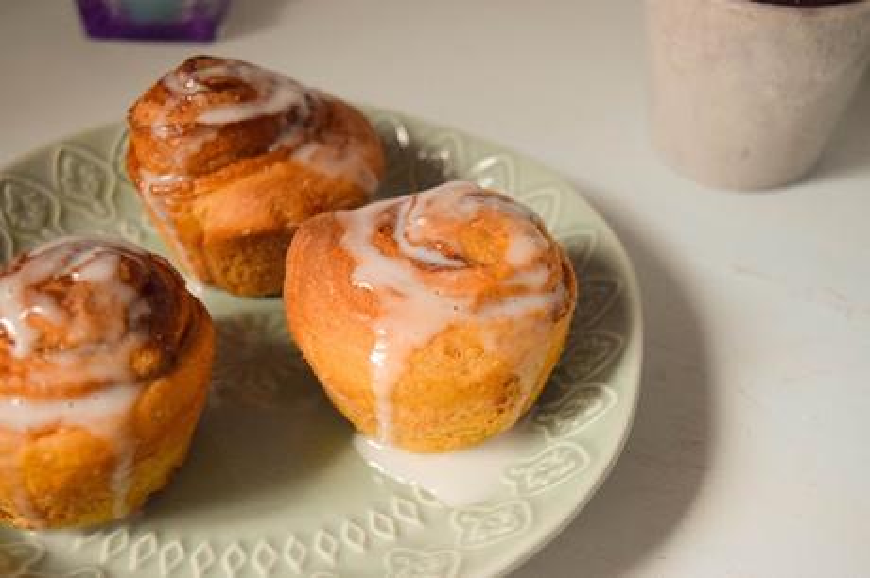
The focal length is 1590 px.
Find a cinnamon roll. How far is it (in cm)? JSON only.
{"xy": [432, 312], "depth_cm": 41.8}
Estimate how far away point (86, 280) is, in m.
0.411
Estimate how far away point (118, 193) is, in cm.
51.6
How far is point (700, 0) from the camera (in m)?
0.494
